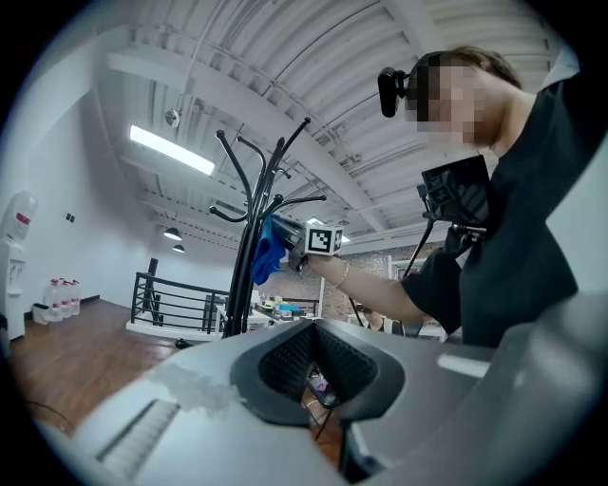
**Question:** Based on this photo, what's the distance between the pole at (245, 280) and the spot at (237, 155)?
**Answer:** 7.6 feet

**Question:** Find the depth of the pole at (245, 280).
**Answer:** 1.1 feet

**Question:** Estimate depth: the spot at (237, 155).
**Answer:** 6.1 feet

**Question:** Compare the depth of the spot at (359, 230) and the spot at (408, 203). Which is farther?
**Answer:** the spot at (359, 230)

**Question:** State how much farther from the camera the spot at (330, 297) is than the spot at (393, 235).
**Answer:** 3.2 feet

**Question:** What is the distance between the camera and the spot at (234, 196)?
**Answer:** 8.8 feet

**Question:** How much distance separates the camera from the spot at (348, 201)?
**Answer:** 7.3 feet

